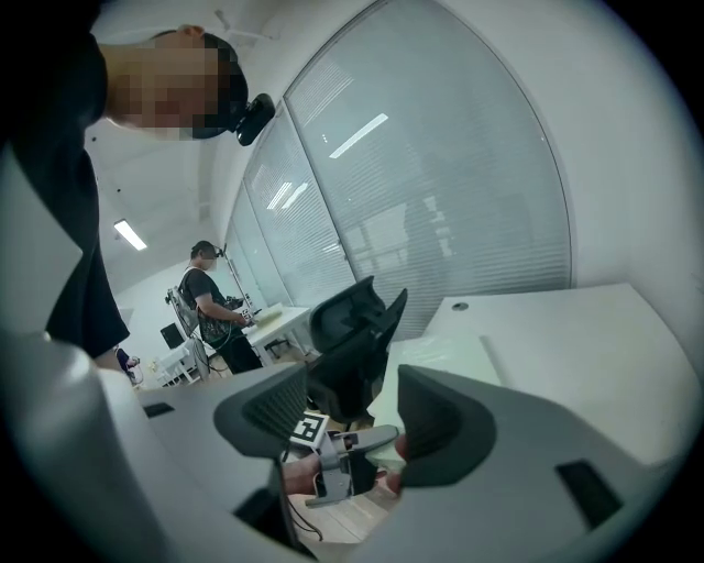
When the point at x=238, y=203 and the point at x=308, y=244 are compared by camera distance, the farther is the point at x=238, y=203.
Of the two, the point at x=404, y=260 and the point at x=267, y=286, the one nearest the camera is the point at x=404, y=260.
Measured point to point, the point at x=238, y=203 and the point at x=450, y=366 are 2.68 m apart.
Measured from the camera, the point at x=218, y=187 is 2.16 m away.
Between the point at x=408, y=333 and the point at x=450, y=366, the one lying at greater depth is the point at x=408, y=333.
